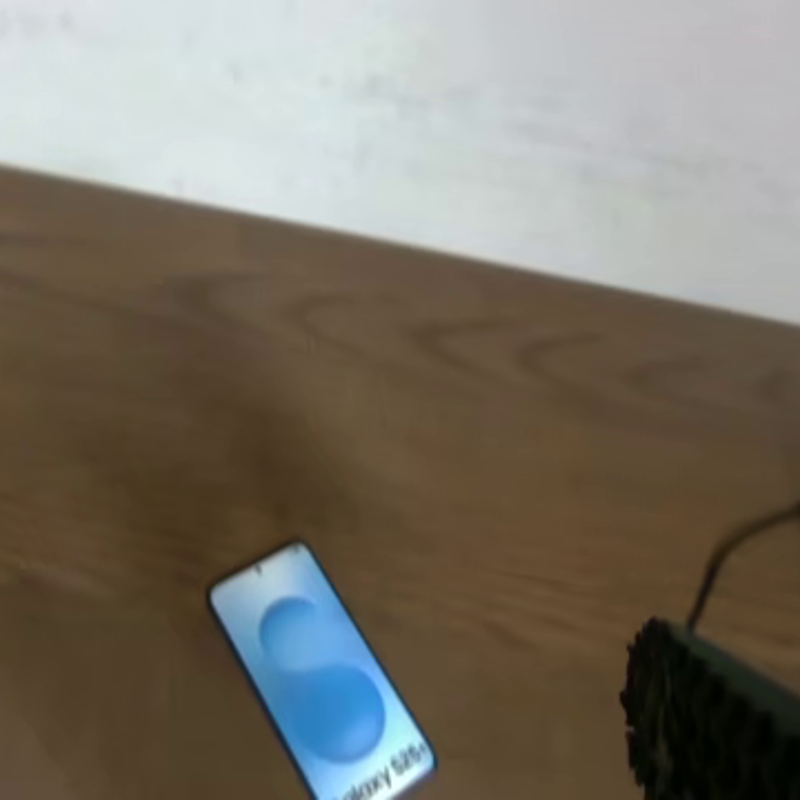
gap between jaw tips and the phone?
about 0.363 m

